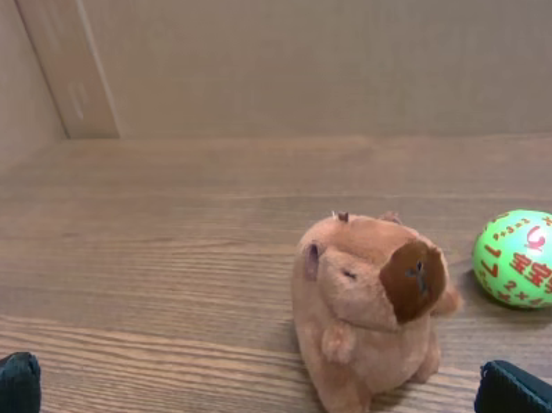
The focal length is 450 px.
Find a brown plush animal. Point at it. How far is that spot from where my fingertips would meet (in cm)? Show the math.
Where the fingertips would meet: pixel (257, 376), depth: about 9.5 cm
Brown plush animal: pixel (368, 311), depth: about 21.5 cm
Ahead = object depth - fingertip depth = 21.5 - 9.5 = 12.0 cm
Right of the fingertips: about 5.2 cm
Down from the fingertips: about 1.1 cm
Distance = sqrt(ahead^2 + right^2 + down^2) = sqrt(12.0^2 + 5.2^2 + 1.1^2) = 13.1 cm
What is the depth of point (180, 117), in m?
0.648
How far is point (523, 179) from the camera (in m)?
0.454
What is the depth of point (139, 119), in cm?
66.9
